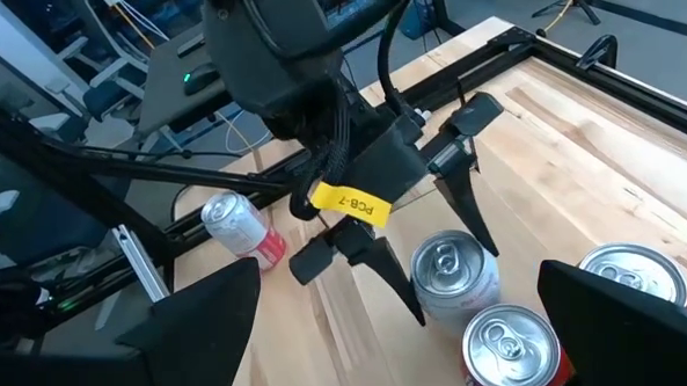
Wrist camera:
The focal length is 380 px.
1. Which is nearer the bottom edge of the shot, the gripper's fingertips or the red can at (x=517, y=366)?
the red can at (x=517, y=366)
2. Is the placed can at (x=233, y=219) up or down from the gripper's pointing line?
down
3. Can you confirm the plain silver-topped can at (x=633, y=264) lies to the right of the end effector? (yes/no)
yes
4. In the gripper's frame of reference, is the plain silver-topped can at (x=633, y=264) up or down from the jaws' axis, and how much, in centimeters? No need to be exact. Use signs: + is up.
-6
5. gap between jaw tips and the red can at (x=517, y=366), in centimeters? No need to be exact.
14
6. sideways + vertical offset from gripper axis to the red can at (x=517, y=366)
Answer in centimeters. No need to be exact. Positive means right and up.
[7, -10]
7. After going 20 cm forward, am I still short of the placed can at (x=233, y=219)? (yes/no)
yes
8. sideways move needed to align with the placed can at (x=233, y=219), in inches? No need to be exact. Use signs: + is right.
-8
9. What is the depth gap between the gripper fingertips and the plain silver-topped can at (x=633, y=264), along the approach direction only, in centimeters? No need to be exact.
10
